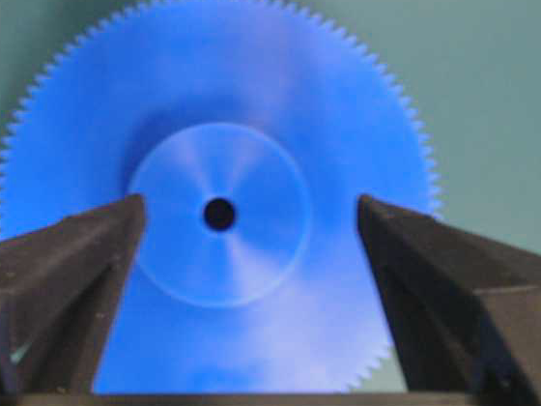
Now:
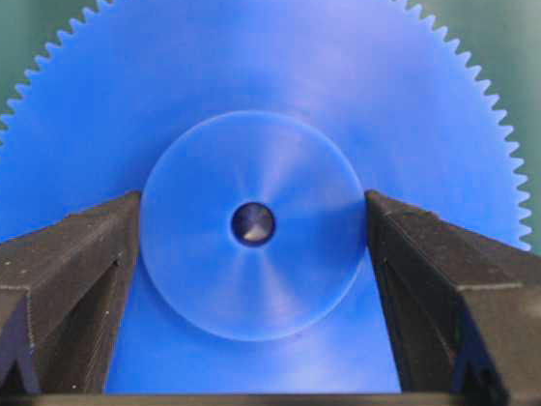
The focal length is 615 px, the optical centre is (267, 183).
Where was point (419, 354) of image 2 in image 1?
on the gripper
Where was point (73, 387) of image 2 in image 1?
moved
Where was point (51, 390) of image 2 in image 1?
on the gripper
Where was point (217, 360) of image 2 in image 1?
out of view
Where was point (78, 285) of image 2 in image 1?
on the gripper
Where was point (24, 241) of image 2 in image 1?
on the gripper
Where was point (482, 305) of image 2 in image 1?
on the gripper
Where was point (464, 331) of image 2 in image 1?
on the gripper
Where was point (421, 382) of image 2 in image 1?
on the gripper
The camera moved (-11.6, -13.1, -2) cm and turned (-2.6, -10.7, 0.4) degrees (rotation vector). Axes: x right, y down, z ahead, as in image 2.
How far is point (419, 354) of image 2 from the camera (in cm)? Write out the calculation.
Same point in image 1: it moves with the camera, so can't triangulate
Estimated depth ~ 12.3 cm
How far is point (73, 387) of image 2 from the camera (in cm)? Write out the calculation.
Same point in image 1: it moved, so can't triangulate
Estimated depth ~ 12.1 cm
